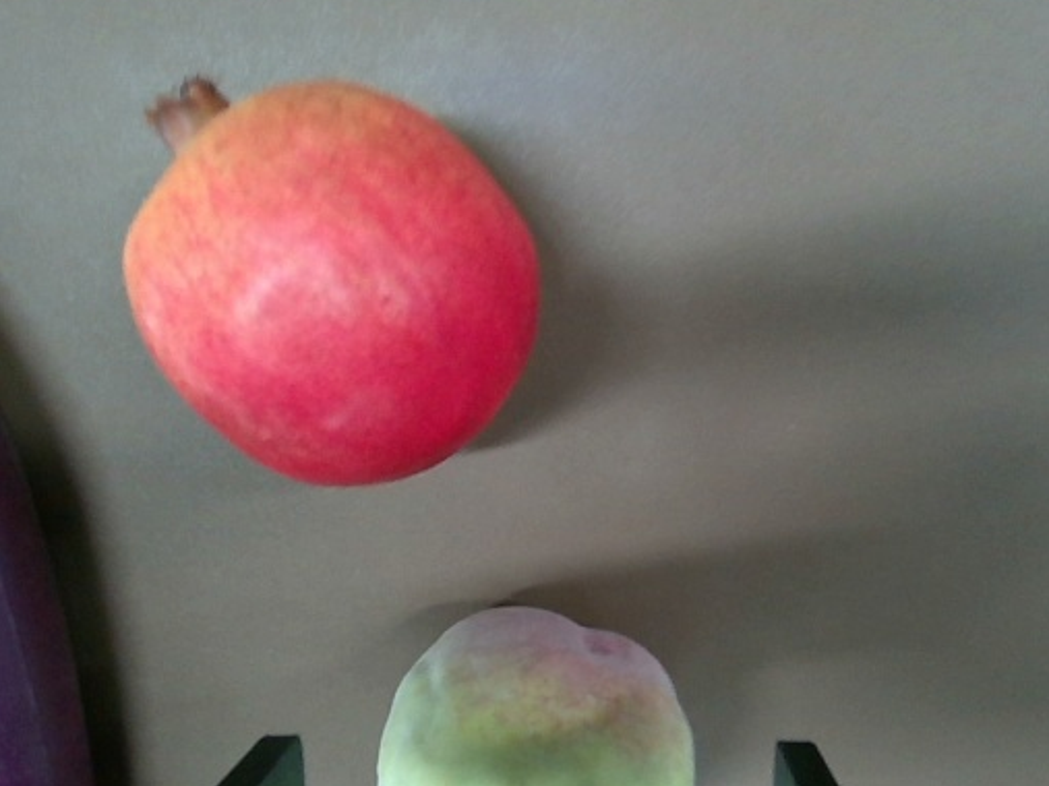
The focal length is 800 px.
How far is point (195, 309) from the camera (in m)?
0.131
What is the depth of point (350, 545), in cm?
22.4
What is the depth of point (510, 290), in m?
0.153
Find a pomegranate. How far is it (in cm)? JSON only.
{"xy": [334, 267], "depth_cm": 13.0}
